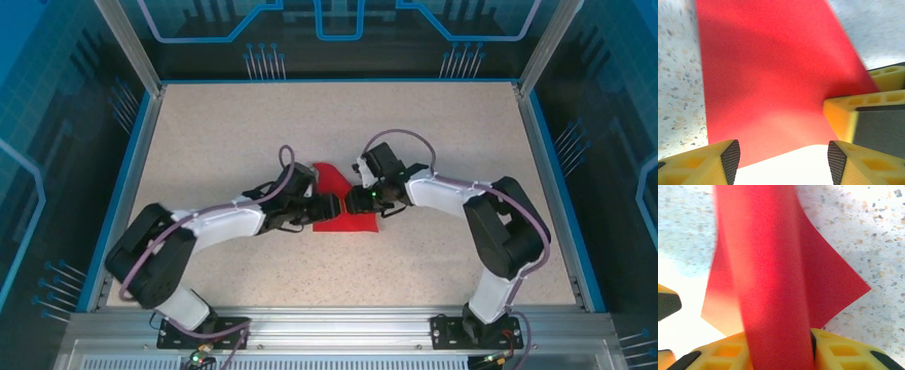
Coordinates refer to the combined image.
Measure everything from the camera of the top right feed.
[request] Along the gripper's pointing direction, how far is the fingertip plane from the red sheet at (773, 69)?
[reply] Close to 6.0 cm.
